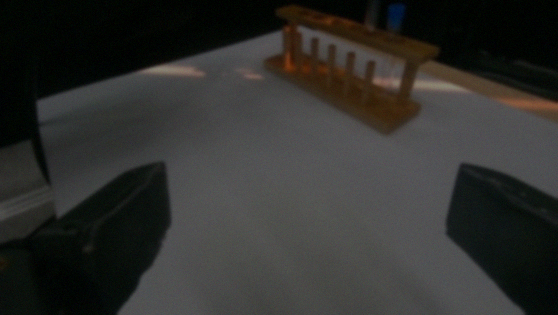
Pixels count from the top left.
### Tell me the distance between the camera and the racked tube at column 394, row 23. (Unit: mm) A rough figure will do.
303 mm

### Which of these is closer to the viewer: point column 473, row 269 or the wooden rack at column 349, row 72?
point column 473, row 269

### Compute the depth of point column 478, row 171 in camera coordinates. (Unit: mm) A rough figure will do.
77 mm

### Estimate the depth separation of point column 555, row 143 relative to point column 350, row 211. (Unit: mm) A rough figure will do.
59 mm

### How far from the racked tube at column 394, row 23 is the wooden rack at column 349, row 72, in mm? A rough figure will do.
70 mm

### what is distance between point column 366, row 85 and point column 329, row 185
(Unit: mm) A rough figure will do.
134 mm

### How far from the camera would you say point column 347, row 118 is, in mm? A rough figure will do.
358 mm

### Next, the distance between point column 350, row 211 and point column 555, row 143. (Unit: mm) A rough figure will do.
254 mm

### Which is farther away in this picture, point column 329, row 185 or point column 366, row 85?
point column 366, row 85

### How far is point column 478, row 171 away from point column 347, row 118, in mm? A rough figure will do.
287 mm

